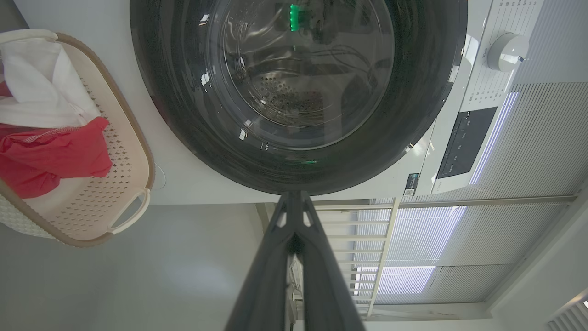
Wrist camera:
Is the dial located at [505, 46] in excess of 10 cm from the lens? True or false?
true

Depth to point [114, 145], please. Reply in plain English.
The estimated depth of point [114, 145] from the camera is 44.1 cm.

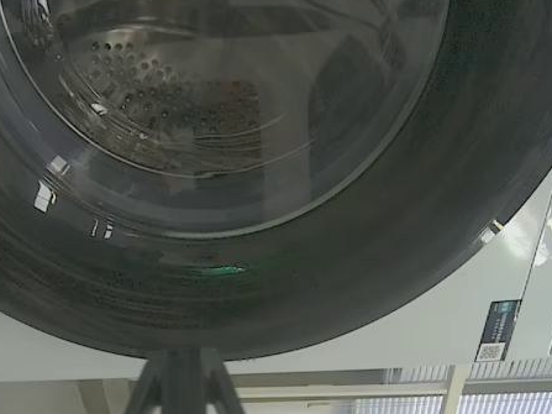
Is point [229, 176] in excess of 20 cm from the lens? True or false?
true

Depth to point [112, 297], please. Reply in plain English.
The estimated depth of point [112, 297] from the camera is 46.6 cm.

